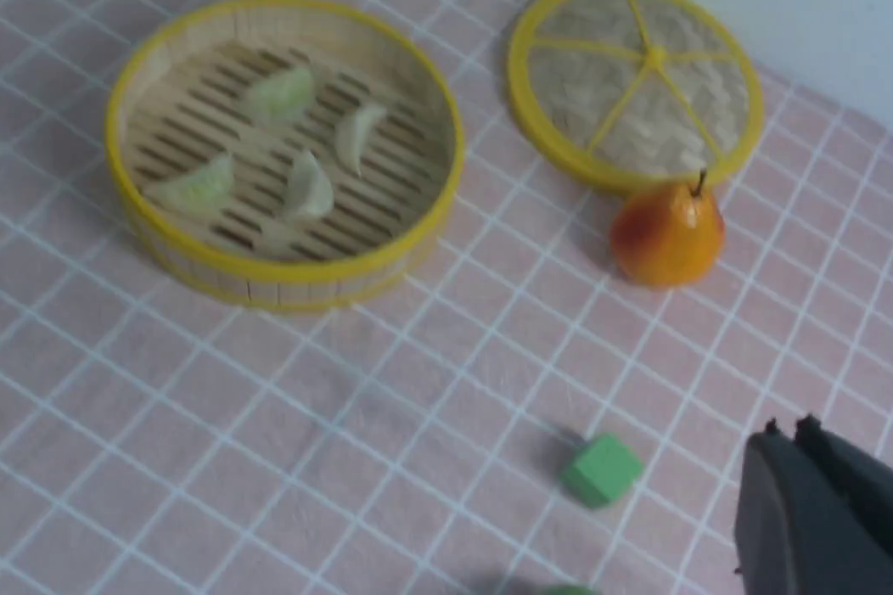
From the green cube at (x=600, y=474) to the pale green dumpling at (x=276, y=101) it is 32.4 cm.
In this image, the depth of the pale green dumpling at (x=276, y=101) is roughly 51.9 cm.
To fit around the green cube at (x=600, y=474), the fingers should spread 4.6 cm.
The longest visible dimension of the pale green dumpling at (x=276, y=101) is 5.3 cm.
